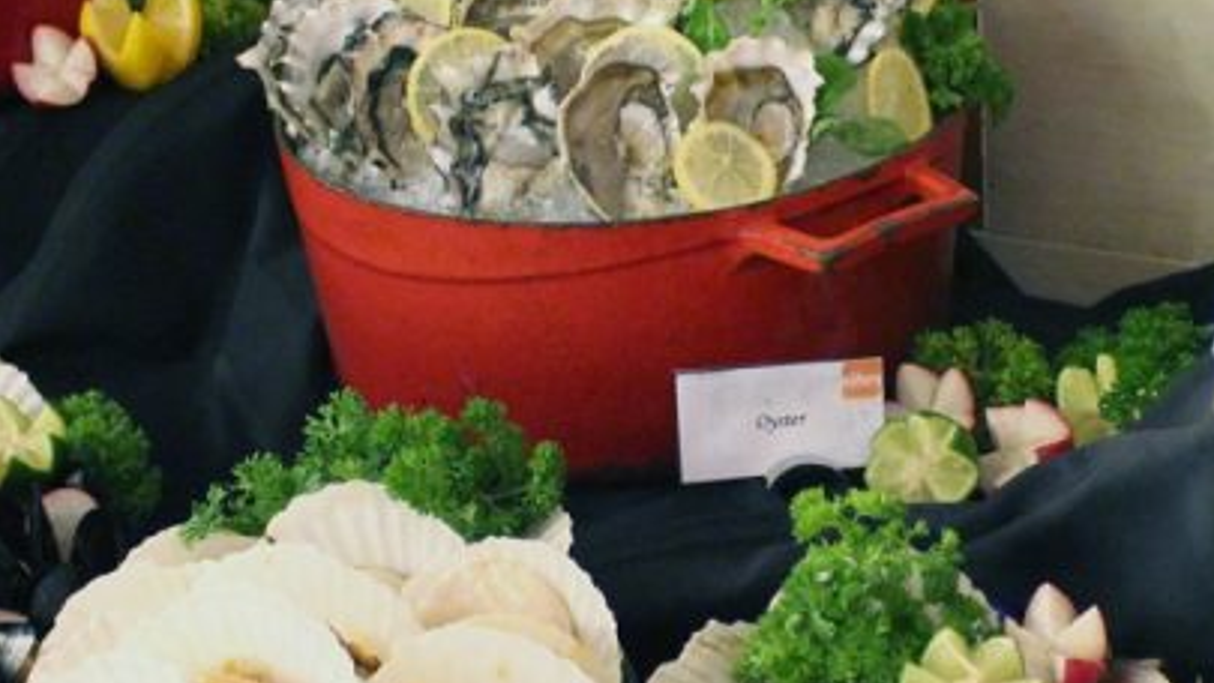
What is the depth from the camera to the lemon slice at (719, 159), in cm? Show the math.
Edge pixels: (670, 166), (779, 166)
Actual size across the line of sight ≈ 6.4 cm
Apparent size = 779 - 670 = 109 px
Focal length ≈ 2230 px
Depth = focal length · actual size / apparent size = 2230 · 6.4 / 109 = 130.9 cm
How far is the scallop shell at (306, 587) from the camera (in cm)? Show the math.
Edge pixels: (204, 556), (377, 668)
Actual size across the line of sight ≈ 10.5 cm
Apparent size = √((377 - 204)² + (668 - 556)²) = 206 px
Depth = focal length · actual size / apparent size = 2230 · 10.5 / 206 = 113.7 cm
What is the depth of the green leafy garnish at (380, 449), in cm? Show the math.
Edge pixels: (197, 502), (566, 507)
Actual size across the line of sight ≈ 21.4 cm
Apparent size = √((566 - 197)² + (507 - 502)²) = 369 px
Depth = focal length · actual size / apparent size = 2230 · 21.4 / 369 = 129.3 cm
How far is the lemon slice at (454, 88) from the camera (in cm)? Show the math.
Edge pixels: (493, 32), (414, 132)
Actual size across the line of sight ≈ 7.6 cm
Apparent size = √((493 - 414)² + (132 - 32)²) = 127 px
Depth = focal length · actual size / apparent size = 2230 · 7.6 / 127 = 133.4 cm
